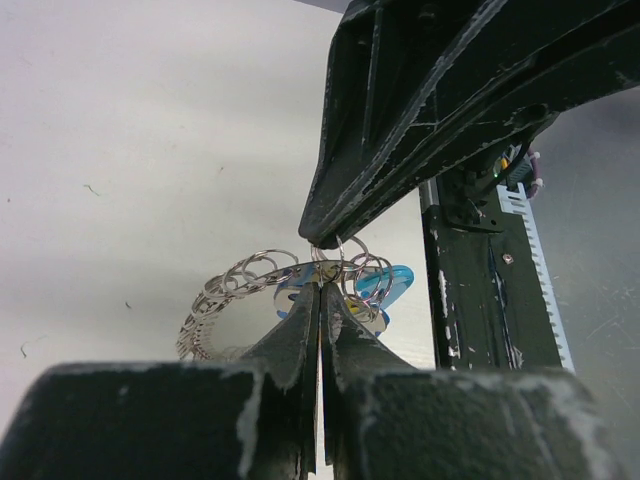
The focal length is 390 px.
Q1. Pixel x=113, y=330 is how far from the camera, in cm?
A1. 27.7 cm

Q2. Check which of pixel x=557, y=343 and pixel x=313, y=230 is farther from the camera.
A2. Pixel x=557, y=343

Q3. How far is pixel x=579, y=95 from where the picture was taken, in cm?
A3. 10.2 cm

Q4. In this picture, how far from the camera is pixel x=203, y=160, in cm?
A4. 36.8 cm

Q5. Can you estimate how far pixel x=557, y=343 is from pixel x=313, y=230, in cm?
A5. 33.6 cm

Q6. Is pixel x=345, y=246 less than 15 cm from the camera?
A6. Nope

